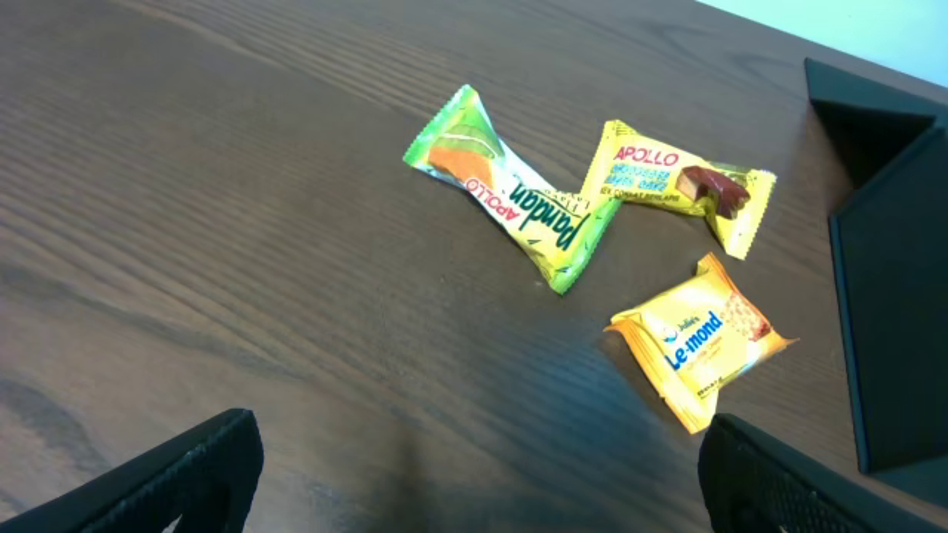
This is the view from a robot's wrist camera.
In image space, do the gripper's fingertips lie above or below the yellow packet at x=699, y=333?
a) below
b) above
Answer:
a
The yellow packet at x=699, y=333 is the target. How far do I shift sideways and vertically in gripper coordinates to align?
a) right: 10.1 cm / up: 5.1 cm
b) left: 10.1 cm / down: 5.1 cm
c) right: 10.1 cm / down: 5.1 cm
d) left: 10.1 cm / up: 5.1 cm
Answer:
c
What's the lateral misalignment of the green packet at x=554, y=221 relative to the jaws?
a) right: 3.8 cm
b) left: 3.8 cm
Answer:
a
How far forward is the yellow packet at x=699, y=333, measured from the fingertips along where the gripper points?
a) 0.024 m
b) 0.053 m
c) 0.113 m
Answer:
c
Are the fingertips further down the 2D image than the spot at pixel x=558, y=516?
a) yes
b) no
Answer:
b
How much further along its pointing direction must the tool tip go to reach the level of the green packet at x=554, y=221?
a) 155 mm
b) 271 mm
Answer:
a
